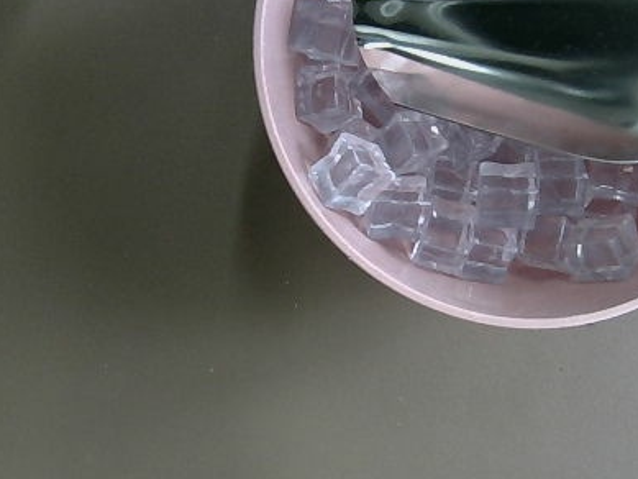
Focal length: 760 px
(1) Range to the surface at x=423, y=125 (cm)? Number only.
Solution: 30.0
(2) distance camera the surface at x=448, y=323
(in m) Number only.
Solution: 0.361
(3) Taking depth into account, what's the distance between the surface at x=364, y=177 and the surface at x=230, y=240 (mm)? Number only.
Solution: 94
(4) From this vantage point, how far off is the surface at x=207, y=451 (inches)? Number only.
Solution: 14.2
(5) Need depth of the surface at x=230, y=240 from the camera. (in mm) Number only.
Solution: 364
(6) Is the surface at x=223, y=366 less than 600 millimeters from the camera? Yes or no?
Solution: yes
